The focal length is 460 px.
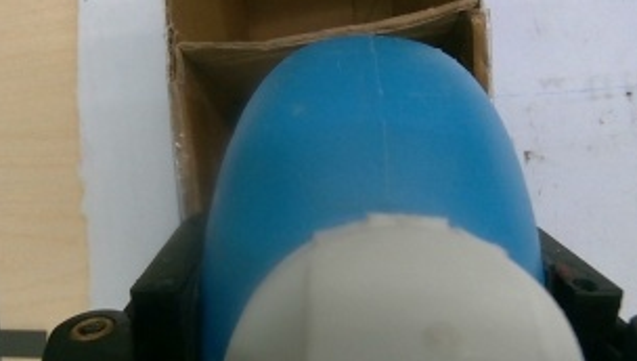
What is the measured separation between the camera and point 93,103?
1.075 feet

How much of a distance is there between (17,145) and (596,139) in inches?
16.18

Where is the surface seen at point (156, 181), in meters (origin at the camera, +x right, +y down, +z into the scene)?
(-0.115, 0.001, 0.321)

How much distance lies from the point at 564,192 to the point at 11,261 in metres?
0.401

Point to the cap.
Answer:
(403,345)

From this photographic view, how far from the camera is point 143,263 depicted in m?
0.317

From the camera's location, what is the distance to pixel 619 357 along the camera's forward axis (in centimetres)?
6.9

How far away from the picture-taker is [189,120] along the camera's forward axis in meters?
0.152

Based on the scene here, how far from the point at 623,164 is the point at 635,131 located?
2.3cm

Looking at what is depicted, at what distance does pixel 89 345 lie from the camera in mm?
64

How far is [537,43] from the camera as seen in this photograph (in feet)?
1.008

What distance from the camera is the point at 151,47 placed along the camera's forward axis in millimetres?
326

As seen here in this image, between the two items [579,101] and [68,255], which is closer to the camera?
[579,101]

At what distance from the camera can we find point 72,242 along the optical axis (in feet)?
1.093

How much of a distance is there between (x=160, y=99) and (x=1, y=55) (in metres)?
0.136

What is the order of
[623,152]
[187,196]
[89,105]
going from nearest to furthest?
[187,196] < [623,152] < [89,105]

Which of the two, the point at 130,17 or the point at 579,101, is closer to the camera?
the point at 579,101

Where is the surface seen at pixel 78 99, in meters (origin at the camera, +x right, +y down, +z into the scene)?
(-0.174, -0.058, 0.330)
